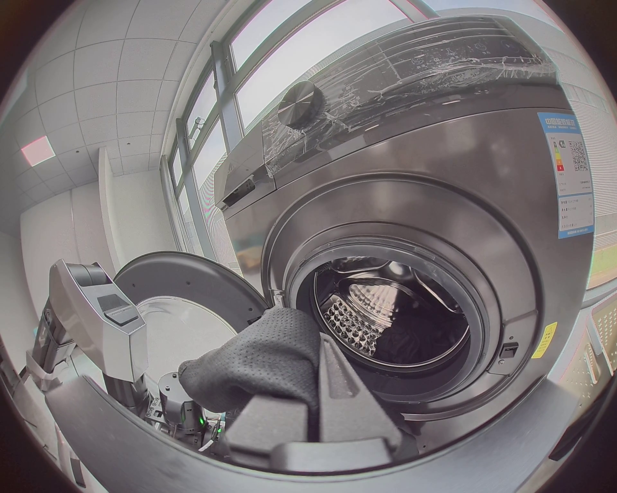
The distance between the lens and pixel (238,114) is 1.173 m.
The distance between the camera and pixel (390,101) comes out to 0.108 m.
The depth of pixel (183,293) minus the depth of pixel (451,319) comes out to -0.093 m.
